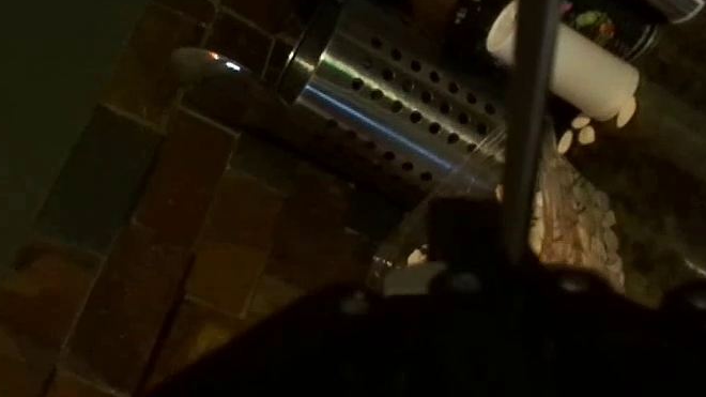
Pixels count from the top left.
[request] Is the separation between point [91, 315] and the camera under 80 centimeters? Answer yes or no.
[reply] yes
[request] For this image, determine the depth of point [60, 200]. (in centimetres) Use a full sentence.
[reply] The distance between the lens and point [60, 200] is 47.9 centimeters.
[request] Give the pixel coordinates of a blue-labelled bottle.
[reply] I don't see a blue-labelled bottle.
